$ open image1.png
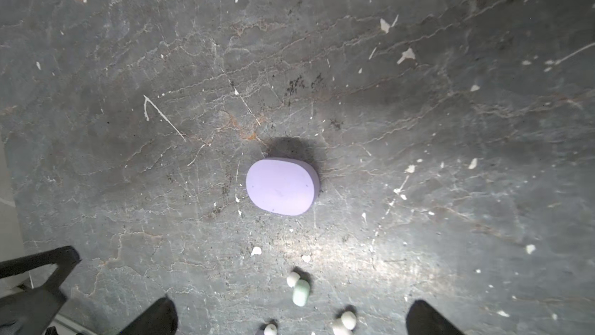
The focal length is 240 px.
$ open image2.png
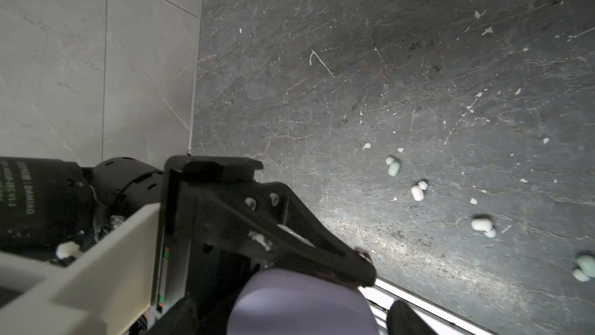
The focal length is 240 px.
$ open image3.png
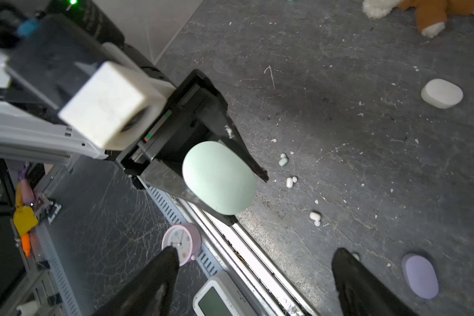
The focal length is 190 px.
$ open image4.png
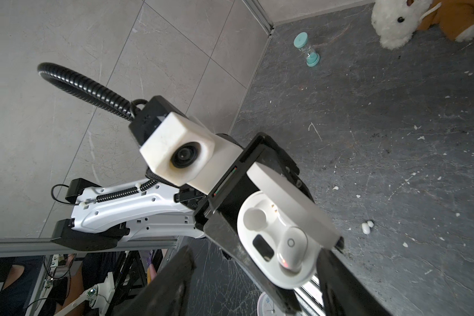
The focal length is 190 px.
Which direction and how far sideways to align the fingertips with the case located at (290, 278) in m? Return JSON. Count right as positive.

{"right_m": 0.020}

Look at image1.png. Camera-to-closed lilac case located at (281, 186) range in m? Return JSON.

{"value_m": 0.186}

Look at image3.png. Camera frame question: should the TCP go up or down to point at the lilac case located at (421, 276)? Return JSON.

{"value": "down"}

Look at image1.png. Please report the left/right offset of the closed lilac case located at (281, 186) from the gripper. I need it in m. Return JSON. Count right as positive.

{"right_m": -0.007}

